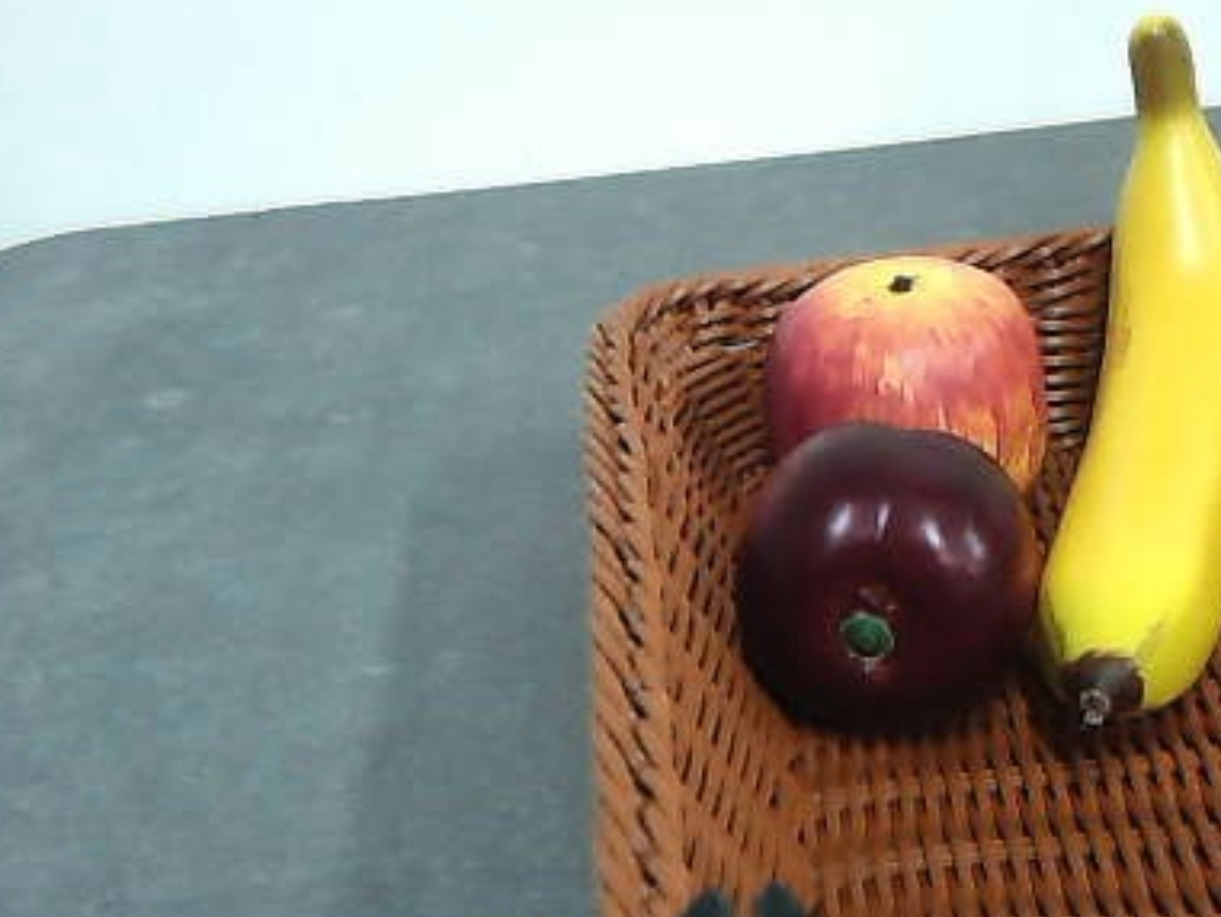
If the banana at (1145, 556) slid into the dark purple-maroon fruit at (889, 572), which way would the dark purple-maroon fruit at (889, 572) get knocked from the camera's view, left or right?
left
If a scanner swept across the photo starting from its right edge, which would it reach first, the dark purple-maroon fruit at (889, 572) or the banana at (1145, 556)?
the banana
